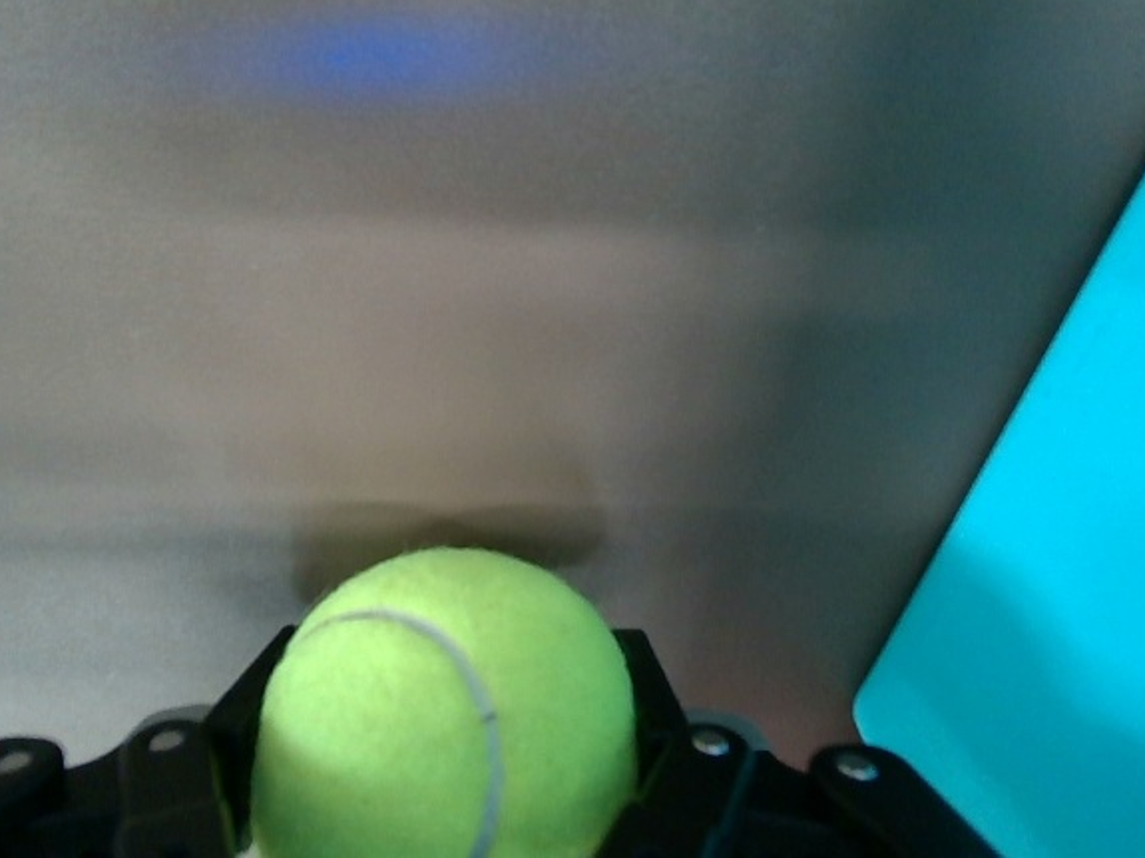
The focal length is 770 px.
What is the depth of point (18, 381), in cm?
11.3
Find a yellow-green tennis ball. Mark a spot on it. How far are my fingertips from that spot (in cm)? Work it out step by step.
Where the fingertips would meet: pixel (468, 663), depth ≈ 16.4 cm
Yellow-green tennis ball: pixel (449, 703), depth ≈ 10.8 cm
Ahead = object depth - fingertip depth = 10.8 - 16.4 = -5.6 cm
Right of the fingertips ≈ 0.1 cm
Down from the fingertips ≈ -1.5 cm
Straight-line distance = √(ahead² + right² + down²) = √((-5.6)² + 0.1² + (-1.5)²) = 5.8 cm
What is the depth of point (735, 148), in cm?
10.8
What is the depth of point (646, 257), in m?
0.12
